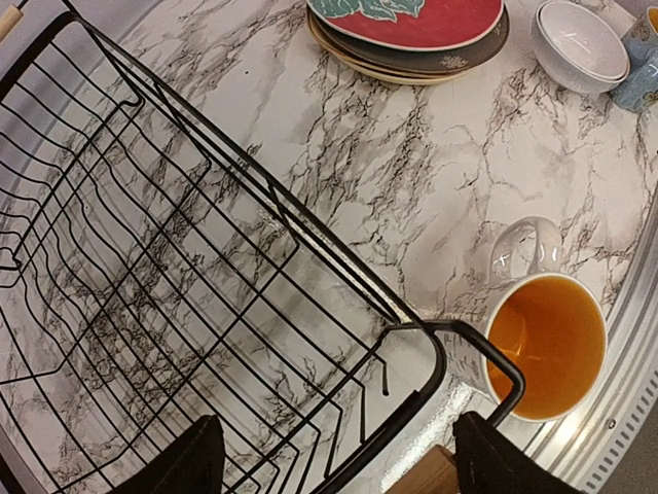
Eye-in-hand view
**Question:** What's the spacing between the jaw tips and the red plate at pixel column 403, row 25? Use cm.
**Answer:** 34.4 cm

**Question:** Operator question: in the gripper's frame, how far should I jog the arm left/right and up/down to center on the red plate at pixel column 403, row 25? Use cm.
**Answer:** right 6.4 cm; up 17.5 cm

